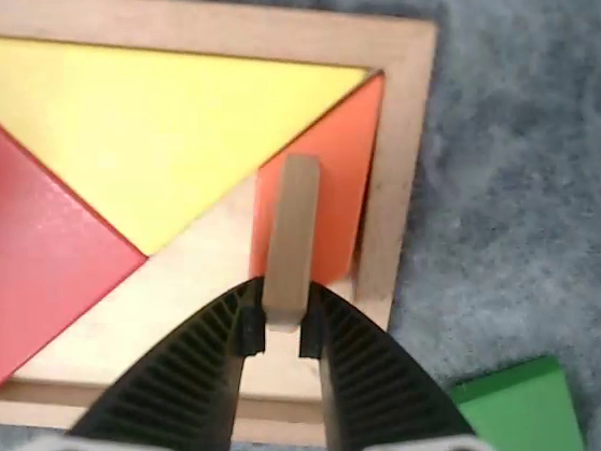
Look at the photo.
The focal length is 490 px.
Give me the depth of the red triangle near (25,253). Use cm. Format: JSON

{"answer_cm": 12.4}

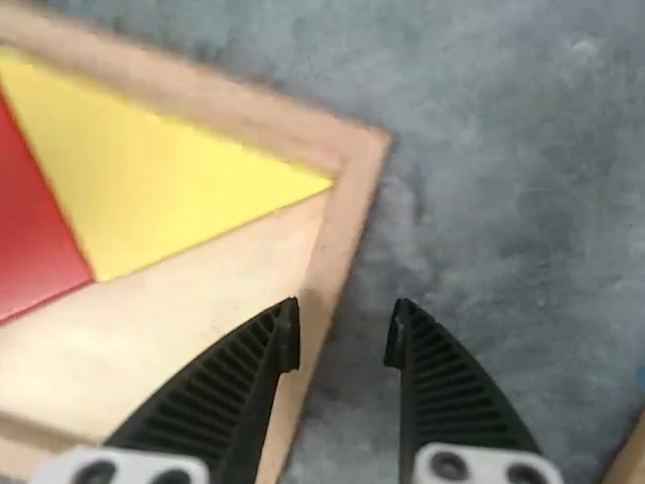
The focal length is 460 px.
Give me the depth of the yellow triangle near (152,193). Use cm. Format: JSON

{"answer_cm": 12.8}

